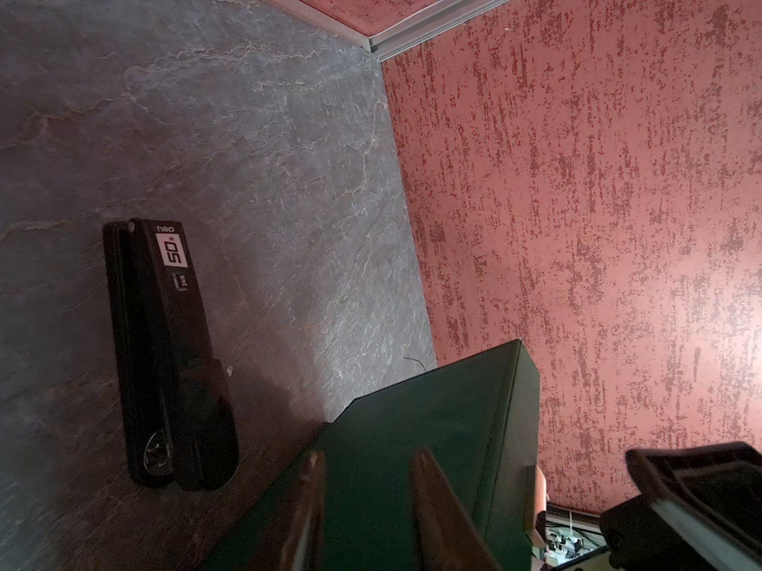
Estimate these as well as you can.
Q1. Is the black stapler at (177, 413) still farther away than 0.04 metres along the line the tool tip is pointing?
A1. yes

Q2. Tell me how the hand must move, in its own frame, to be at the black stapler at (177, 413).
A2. 0.100 metres to the left, then 0.046 metres down, then 0.061 metres forward

